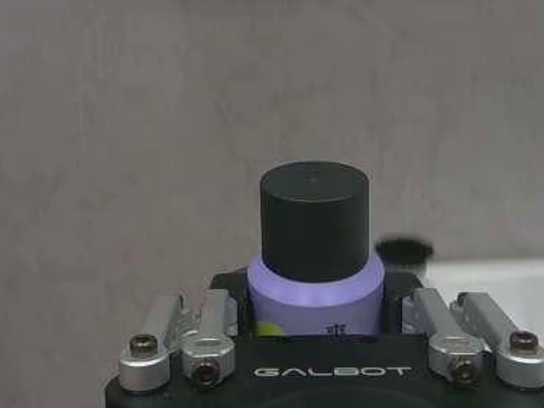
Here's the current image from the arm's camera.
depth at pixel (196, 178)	512 mm
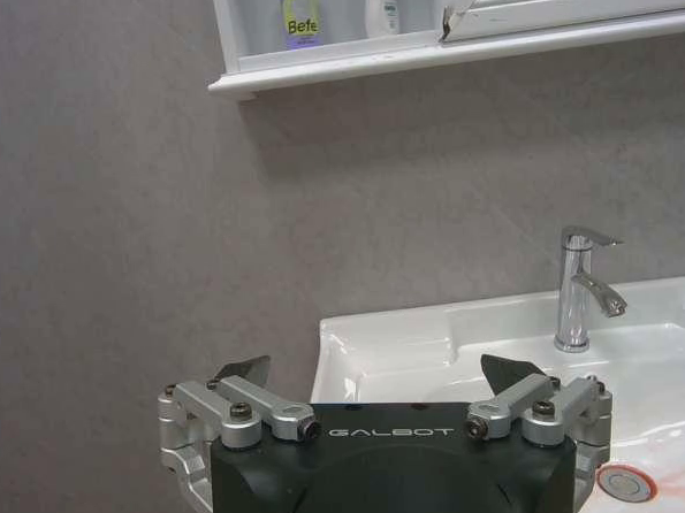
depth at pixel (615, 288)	727 mm
